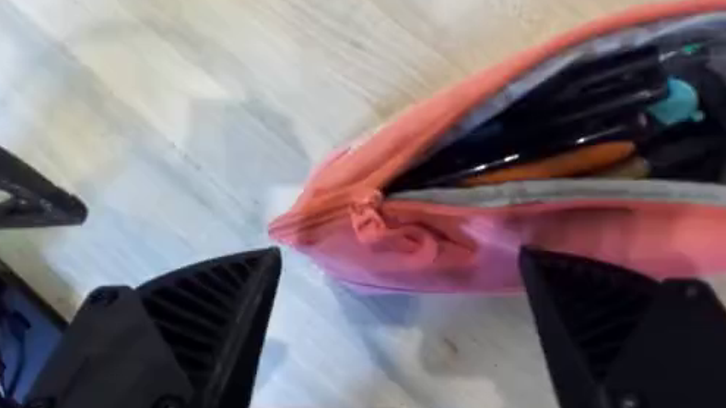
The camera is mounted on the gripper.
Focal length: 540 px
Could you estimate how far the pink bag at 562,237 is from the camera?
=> Approximately 207 mm.
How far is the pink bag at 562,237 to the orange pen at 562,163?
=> Around 33 mm, point to point.
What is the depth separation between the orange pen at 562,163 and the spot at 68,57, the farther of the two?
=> Approximately 125 mm.
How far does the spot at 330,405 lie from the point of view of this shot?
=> Approximately 322 mm.
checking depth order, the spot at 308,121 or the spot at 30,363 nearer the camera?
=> Pretty sure it's the spot at 308,121.
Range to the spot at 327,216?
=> Around 205 mm.
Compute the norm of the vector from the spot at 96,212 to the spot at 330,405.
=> Best guess: 193 mm.
